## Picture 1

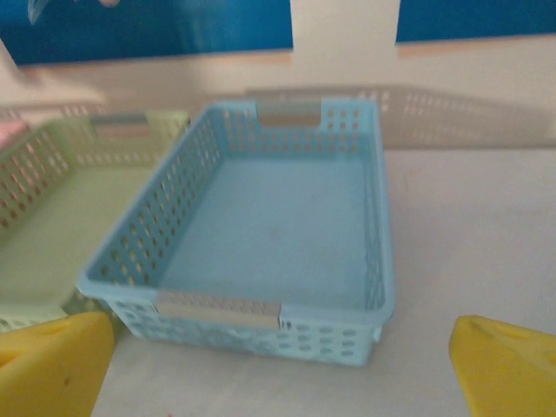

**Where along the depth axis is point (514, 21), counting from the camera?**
375 millimetres.

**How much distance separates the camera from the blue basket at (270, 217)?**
It's 378 millimetres away.

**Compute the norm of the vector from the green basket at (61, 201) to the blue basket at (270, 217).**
That's roughly 282 millimetres.

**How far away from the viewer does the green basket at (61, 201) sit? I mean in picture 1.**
Its depth is about 441 millimetres.

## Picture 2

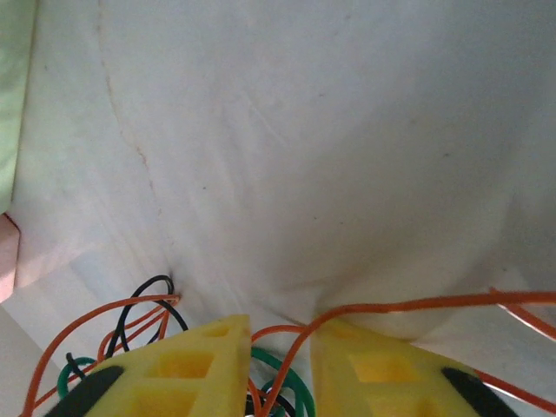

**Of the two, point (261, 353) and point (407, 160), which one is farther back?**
Point (261, 353) is the farther one.

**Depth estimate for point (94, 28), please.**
I'd estimate 79 millimetres.

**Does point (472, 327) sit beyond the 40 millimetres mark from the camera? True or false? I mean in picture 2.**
True.

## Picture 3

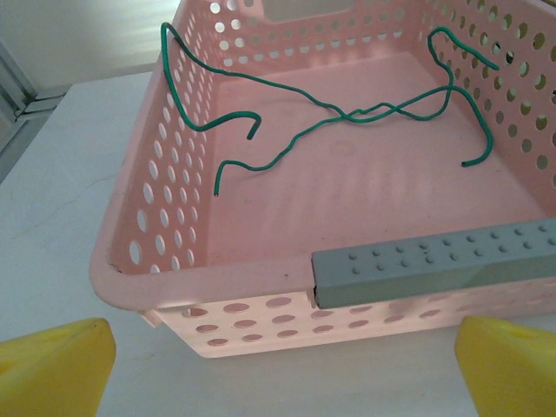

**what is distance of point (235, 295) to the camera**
Close to 89 millimetres.

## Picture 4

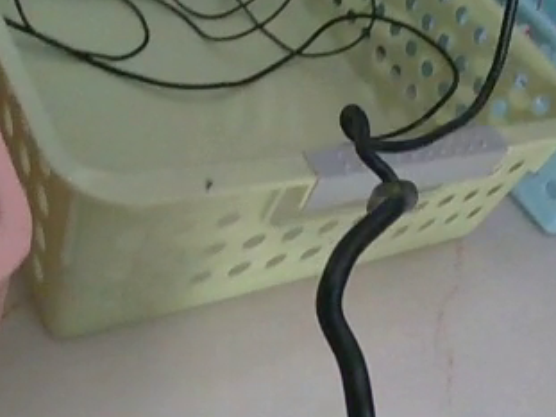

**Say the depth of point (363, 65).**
The depth is 365 millimetres.

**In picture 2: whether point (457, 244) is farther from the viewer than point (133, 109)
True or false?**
False.

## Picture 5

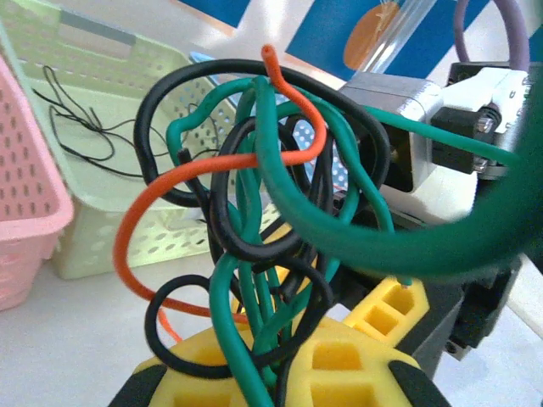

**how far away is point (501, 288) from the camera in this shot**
Point (501, 288) sits about 138 millimetres away.

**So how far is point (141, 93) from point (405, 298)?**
Roughly 440 millimetres.

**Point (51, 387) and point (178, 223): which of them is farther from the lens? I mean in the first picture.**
I think point (178, 223).

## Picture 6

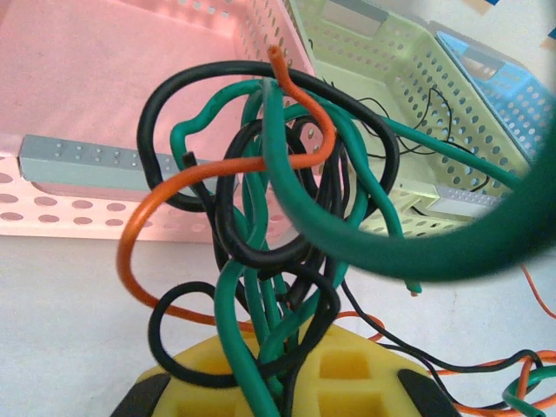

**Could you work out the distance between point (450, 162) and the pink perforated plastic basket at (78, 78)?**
The distance is about 357 millimetres.

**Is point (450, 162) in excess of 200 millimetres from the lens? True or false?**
True.

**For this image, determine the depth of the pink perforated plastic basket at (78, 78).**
Maybe 252 millimetres.

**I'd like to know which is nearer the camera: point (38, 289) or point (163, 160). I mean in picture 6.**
Point (163, 160) is nearer the lens.

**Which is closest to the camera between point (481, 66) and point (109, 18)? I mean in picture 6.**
Point (109, 18) sits closer.

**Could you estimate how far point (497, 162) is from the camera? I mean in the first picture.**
416 millimetres, roughly.

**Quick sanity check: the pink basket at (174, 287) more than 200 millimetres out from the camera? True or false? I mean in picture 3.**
False.

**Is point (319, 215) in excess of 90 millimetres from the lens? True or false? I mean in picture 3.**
True.

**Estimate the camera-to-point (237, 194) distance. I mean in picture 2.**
About 82 millimetres.

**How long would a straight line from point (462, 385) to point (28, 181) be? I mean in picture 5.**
Estimated: 447 millimetres.

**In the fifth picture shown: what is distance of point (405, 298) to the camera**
I'd say 119 millimetres.

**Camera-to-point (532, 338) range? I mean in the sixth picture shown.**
Somewhere near 294 millimetres.

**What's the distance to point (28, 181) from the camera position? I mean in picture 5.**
I'd estimate 190 millimetres.

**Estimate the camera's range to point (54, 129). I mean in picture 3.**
Roughly 327 millimetres from the viewpoint.

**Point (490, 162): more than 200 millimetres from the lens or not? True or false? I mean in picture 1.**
True.

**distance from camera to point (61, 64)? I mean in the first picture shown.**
It's roughly 490 millimetres from the lens.

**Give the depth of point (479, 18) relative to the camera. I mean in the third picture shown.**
221 millimetres from the camera.

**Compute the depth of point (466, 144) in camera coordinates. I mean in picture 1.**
Point (466, 144) sits about 473 millimetres away.

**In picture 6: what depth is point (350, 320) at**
Maybe 229 millimetres.

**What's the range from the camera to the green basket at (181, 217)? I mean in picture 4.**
The camera is 182 millimetres from the green basket at (181, 217).

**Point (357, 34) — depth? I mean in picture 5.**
Roughly 723 millimetres.

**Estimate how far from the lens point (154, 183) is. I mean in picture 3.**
That's 143 millimetres.

